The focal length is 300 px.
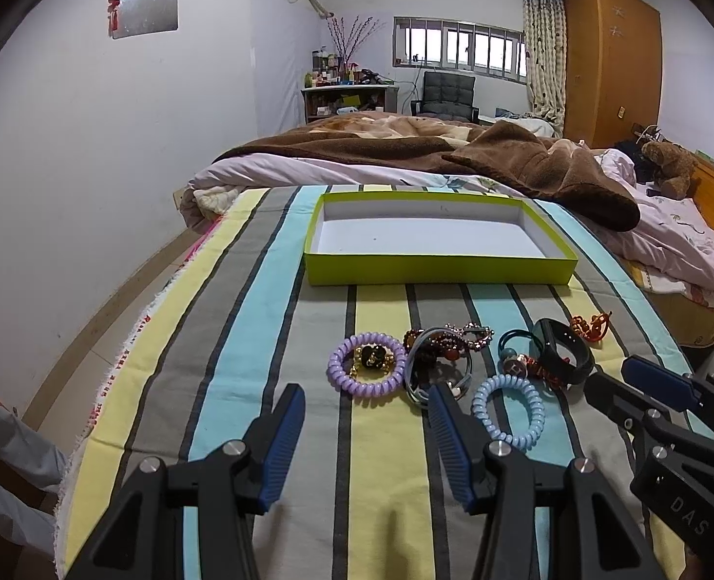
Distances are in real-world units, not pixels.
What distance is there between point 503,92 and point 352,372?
286.8 cm

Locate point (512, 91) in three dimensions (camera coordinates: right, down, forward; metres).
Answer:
(1.346, -1.798, 1.954)

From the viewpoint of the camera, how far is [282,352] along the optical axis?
215 millimetres

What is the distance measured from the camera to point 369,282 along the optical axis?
0.27 meters

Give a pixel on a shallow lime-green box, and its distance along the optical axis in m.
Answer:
(437, 269), 0.261 m

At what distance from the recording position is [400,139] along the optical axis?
800 mm

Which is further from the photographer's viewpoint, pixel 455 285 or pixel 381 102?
pixel 381 102

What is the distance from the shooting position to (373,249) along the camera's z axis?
0.32 m

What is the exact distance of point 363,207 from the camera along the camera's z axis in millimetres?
379

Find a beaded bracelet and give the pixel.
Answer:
(466, 336)

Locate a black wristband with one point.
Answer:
[569,355]

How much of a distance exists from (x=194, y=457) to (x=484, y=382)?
0.636 ft

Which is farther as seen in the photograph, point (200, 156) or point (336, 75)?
point (336, 75)

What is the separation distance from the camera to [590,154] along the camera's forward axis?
54.0 centimetres

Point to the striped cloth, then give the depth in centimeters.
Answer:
(213, 349), 21.5 centimeters

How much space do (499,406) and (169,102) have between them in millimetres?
1625

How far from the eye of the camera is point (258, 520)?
0.12m

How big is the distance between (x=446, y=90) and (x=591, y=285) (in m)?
2.52

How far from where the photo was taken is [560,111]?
1734 millimetres

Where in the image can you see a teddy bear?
[669, 166]

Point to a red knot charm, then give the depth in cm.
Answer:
[587, 327], 21.0 cm

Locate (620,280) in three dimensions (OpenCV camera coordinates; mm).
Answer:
(334, -21, 272)

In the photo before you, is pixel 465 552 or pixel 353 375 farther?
pixel 353 375
